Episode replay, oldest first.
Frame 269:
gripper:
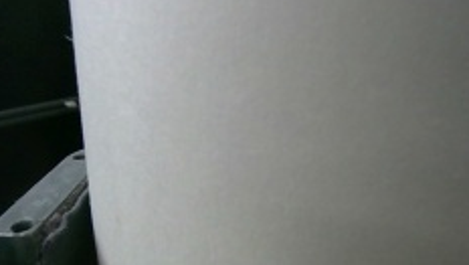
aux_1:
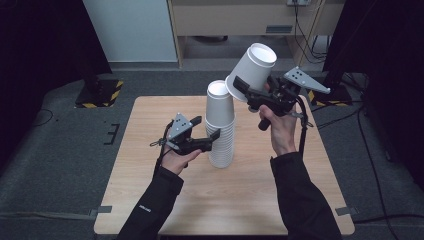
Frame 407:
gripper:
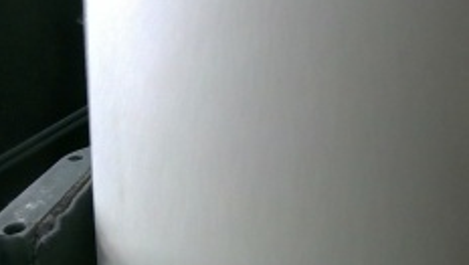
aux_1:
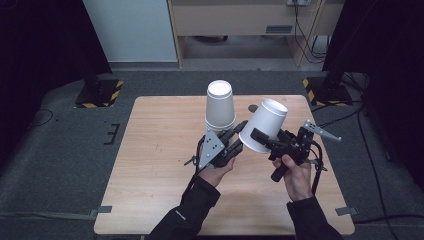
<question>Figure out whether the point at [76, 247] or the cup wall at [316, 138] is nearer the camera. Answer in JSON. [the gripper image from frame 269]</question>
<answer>{"estimate": "cup wall at [316, 138]"}</answer>
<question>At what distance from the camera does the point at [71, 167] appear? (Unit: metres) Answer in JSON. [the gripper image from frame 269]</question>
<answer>{"estimate_m": 0.087}</answer>
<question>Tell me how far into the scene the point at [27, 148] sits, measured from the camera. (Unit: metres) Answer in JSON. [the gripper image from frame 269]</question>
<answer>{"estimate_m": 1.244}</answer>
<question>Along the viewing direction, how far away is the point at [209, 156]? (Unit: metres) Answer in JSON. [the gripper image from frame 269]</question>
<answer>{"estimate_m": 0.054}</answer>
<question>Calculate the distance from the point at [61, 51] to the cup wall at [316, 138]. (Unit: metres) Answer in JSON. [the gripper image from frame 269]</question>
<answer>{"estimate_m": 1.343}</answer>
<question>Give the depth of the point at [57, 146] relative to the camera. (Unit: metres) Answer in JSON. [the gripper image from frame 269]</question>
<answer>{"estimate_m": 1.295}</answer>
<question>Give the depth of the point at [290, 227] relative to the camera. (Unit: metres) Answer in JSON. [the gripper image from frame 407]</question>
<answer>{"estimate_m": 0.055}</answer>
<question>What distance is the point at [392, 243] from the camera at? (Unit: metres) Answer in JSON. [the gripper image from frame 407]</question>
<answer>{"estimate_m": 0.056}</answer>
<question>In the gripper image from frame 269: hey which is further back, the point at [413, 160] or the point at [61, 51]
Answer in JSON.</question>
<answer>{"estimate": "point at [61, 51]"}</answer>
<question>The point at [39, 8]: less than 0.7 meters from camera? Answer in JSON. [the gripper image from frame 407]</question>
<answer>{"estimate": false}</answer>
